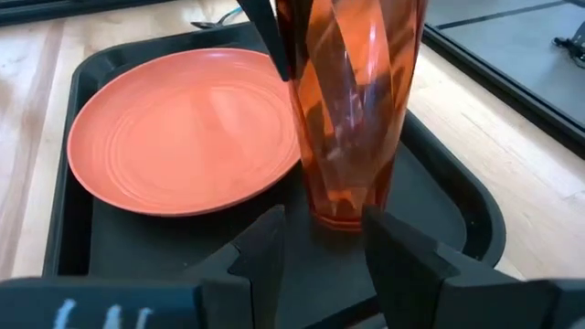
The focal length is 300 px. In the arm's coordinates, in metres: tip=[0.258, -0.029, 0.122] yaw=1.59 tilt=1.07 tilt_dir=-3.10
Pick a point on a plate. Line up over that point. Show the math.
Plate: at (184, 144)
Spot straight below the gripper: (315, 312)
Offset right in the image: about -0.131 m
Offset up in the image: about 0.161 m
Image right, in the arm's axes = (cos(yaw), sin(yaw)) = (cos(1.59), sin(1.59)) = (-0.019, 1.000)
Image up, in the arm's axes = (-sin(yaw), cos(yaw)) = (-1.000, -0.019)
Move = offset right * image right + offset up * image up = -0.131 * (-0.019, 1.000) + 0.161 * (-1.000, -0.019) = (-0.159, -0.134) m
Target = tip + move = (0.258, -0.029) + (-0.159, -0.134) = (0.099, -0.163) m
Length of the move = sqrt((-0.159)^2 + (-0.134)^2) = 0.208 m
Lined up before moving (within 0.02 m)? 0.208 >= 0.02, so no
